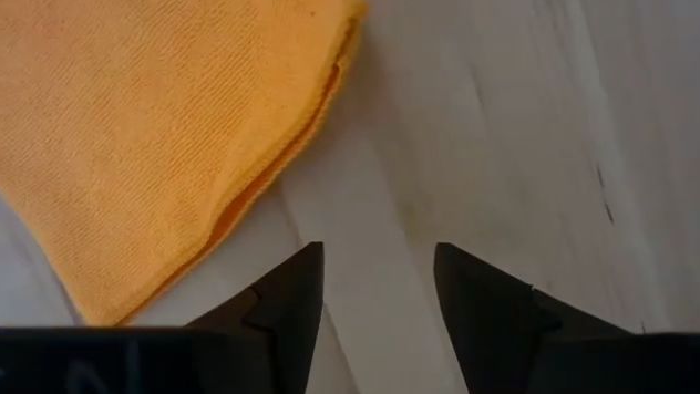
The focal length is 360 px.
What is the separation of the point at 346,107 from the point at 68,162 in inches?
5.46

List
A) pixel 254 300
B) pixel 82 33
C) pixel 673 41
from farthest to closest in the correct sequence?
pixel 82 33
pixel 673 41
pixel 254 300

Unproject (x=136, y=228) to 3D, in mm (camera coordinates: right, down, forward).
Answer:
(-104, 15, 174)

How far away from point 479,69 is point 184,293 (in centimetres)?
17.0

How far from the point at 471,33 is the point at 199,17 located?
0.12 metres

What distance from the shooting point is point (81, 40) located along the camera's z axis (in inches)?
6.49

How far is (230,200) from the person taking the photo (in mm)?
163

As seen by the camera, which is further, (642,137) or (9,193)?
(9,193)

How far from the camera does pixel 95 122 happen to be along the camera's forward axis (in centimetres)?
16.9

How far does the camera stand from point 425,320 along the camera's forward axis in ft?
0.53

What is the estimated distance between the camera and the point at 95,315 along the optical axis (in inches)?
7.19

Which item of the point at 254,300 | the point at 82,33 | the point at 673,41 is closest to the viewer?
the point at 254,300

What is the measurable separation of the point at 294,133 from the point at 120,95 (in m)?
0.09

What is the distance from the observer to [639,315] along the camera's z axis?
0.488ft

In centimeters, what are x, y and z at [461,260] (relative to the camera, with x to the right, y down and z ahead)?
(2.8, 1.6, 9.0)

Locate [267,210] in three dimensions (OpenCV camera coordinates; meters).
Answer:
(-0.038, 0.006, 0.165)

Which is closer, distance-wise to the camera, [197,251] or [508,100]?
[508,100]

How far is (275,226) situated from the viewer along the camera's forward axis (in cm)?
16.6

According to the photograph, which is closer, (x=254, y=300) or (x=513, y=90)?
(x=254, y=300)

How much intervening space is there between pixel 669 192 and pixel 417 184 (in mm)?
101

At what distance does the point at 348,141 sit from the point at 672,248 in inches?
5.57

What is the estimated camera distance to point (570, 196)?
0.15m

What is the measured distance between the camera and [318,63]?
0.490ft
